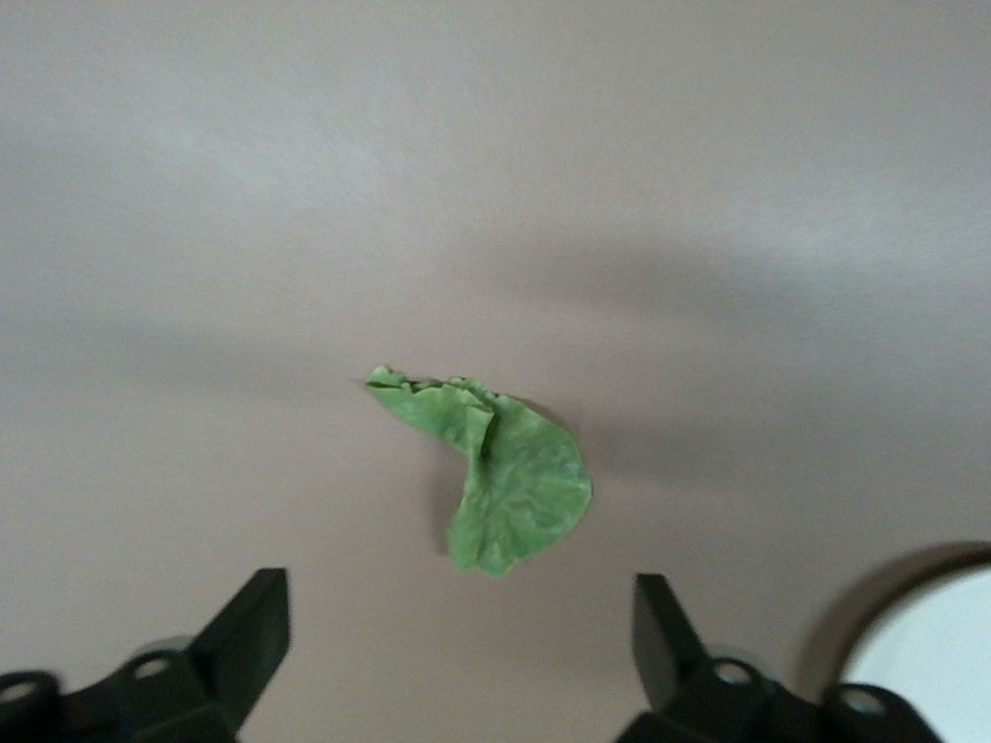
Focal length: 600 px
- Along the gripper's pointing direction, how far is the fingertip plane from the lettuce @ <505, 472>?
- 18.1cm in the pointing direction.
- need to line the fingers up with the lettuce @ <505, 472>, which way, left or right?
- Right, I think.
